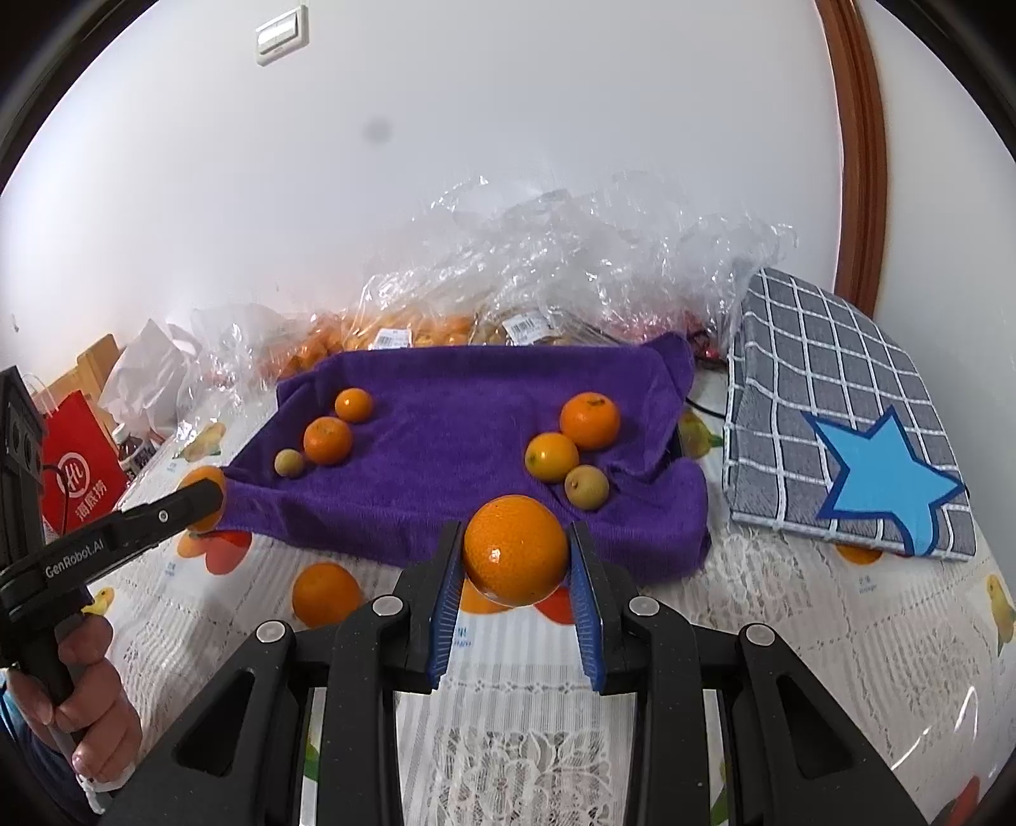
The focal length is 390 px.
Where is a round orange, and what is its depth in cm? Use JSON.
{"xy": [513, 543], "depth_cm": 10.1}
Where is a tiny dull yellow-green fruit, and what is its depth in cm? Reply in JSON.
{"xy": [587, 488], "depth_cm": 22.4}
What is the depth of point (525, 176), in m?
0.41
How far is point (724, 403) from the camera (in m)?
0.32
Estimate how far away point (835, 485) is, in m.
0.20
